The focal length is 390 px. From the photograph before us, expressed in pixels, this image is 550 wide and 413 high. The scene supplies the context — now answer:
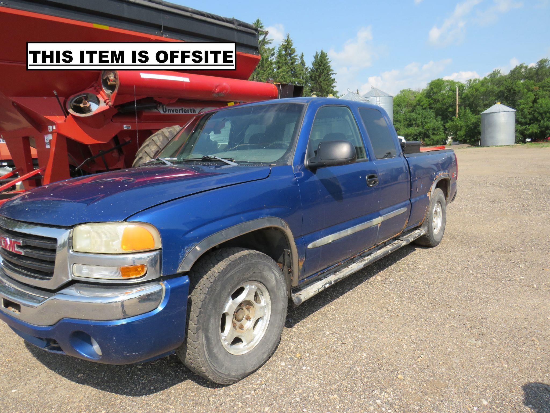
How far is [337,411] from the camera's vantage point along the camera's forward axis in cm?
220

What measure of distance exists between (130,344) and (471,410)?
6.29 ft

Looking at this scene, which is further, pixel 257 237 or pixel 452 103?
pixel 452 103

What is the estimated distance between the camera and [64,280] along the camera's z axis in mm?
1981

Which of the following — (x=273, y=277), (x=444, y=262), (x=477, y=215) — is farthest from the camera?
(x=477, y=215)

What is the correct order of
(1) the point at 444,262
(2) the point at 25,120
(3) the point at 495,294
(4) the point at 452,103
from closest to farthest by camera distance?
(3) the point at 495,294 < (1) the point at 444,262 < (2) the point at 25,120 < (4) the point at 452,103

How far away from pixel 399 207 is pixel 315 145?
150cm

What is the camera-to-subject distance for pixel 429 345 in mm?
2857

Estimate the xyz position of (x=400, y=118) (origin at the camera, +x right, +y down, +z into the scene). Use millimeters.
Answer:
(15460, -10787, 47594)

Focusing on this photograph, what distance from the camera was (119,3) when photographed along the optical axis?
17.4ft

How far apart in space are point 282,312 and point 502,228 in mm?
4935

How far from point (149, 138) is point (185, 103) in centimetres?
151

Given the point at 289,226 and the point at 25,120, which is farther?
the point at 25,120

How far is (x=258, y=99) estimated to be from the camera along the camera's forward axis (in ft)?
23.5

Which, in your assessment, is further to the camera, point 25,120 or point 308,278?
point 25,120

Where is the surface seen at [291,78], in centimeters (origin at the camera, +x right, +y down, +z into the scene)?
(266, -2025, 6103)

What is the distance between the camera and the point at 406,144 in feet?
16.6

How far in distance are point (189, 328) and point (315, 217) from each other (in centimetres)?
125

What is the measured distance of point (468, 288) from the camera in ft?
12.7

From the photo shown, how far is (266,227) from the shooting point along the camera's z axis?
8.20 ft

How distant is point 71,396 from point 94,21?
186 inches

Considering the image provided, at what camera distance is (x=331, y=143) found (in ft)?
9.30

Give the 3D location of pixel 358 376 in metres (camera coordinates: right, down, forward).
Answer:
(0.55, 1.11, 2.52)
